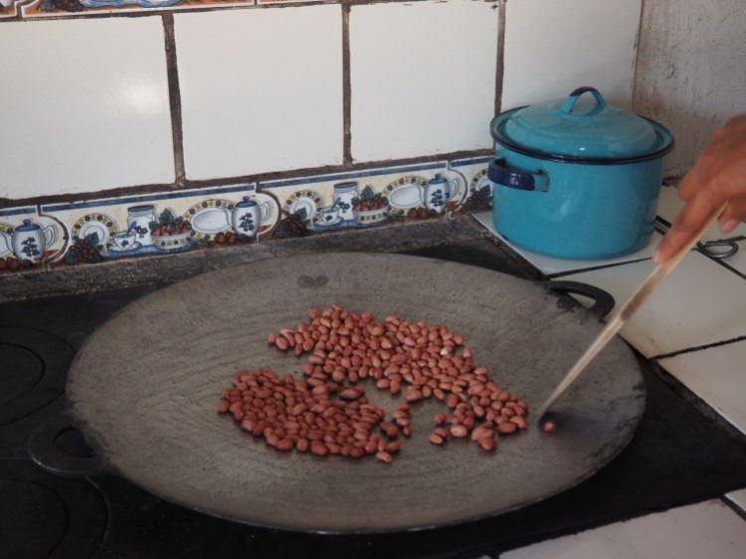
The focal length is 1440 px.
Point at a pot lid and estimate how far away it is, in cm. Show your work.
Location: (580, 131)
Opposite edges: (492, 123), (671, 137)
Apparent span = √((671 - 492)² + (137 - 123)²) = 180 px
True span ≈ 20.0 cm
Distance from the camera = focal length · true span / apparent span = 1440 · 20.0 / 180 = 160.0 cm
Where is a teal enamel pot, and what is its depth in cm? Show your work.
Location: (577, 177)
Opposite edges: (487, 173), (660, 179)
Apparent span = √((660 - 487)² + (179 - 173)²) = 173 px
True span ≈ 19.3 cm
Distance from the camera = focal length · true span / apparent span = 1440 · 19.3 / 173 = 160.6 cm
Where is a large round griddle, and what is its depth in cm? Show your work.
Location: (310, 492)
Opposite edges: (68, 393), (641, 397)
Apparent span = √((641 - 68)² + (397 - 393)²) = 573 px
True span ≈ 53.7 cm
Distance from the camera = focal length · true span / apparent span = 1440 · 53.7 / 573 = 135.0 cm
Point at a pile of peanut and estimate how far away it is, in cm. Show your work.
Location: (376, 361)
Opposite edges: (227, 391), (525, 406)
Apparent span = √((525 - 227)² + (406 - 391)²) = 298 px
True span ≈ 28.7 cm
Distance from the camera = focal length · true span / apparent span = 1440 · 28.7 / 298 = 138.7 cm
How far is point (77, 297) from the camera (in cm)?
155.9
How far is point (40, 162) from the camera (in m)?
1.550
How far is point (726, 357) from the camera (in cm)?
145.6
